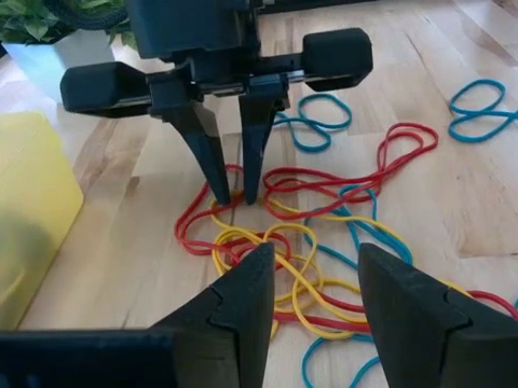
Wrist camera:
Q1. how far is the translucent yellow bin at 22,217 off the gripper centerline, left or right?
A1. 0.161 m to the left

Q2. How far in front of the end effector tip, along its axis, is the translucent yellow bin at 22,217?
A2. 0.085 m

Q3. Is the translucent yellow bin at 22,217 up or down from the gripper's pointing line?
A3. down

